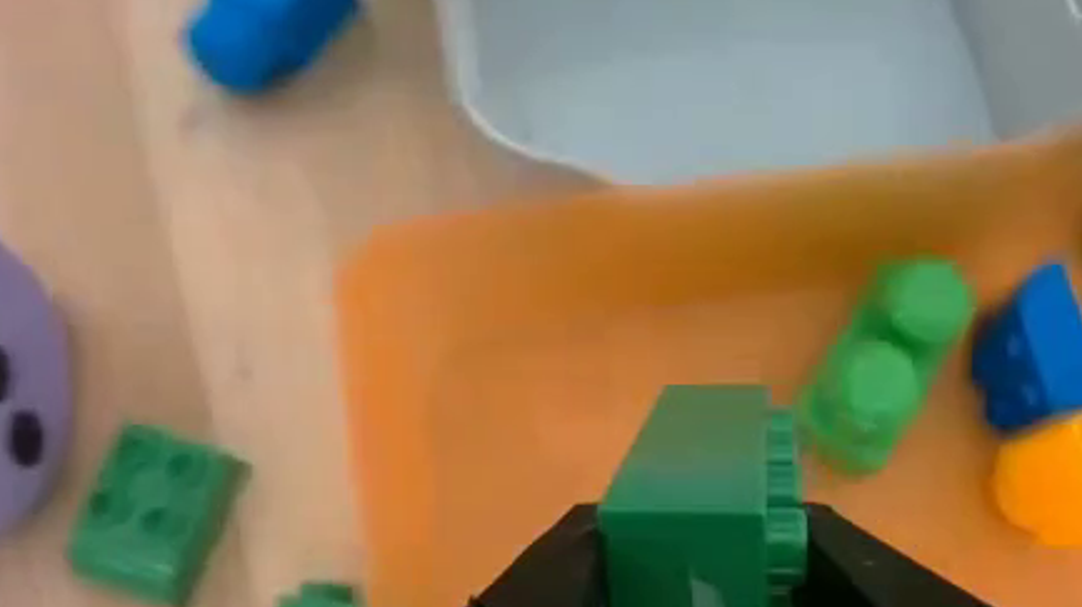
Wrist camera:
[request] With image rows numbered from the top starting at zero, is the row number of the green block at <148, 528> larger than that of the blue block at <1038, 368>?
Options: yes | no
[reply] yes
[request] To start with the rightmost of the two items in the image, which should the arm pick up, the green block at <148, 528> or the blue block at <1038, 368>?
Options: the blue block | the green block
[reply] the blue block
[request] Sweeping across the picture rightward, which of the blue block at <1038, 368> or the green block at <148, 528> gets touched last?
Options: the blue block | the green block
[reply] the blue block
